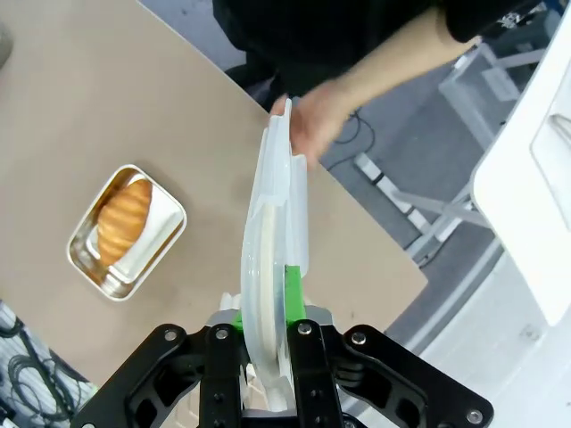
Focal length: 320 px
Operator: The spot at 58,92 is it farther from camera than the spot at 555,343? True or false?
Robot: False.
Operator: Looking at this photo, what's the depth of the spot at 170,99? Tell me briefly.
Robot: The distance from the camera to the spot at 170,99 is 45.7 cm.
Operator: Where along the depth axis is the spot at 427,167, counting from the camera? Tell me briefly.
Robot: In this image, the depth of the spot at 427,167 is roughly 147.4 cm.
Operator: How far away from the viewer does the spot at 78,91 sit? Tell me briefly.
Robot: Measured from the camera, the spot at 78,91 is 44.2 cm away.
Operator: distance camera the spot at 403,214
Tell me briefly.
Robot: From the lens, the spot at 403,214 is about 149.8 cm away.
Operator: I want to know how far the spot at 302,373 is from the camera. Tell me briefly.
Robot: The spot at 302,373 sits 8.5 cm from the camera.
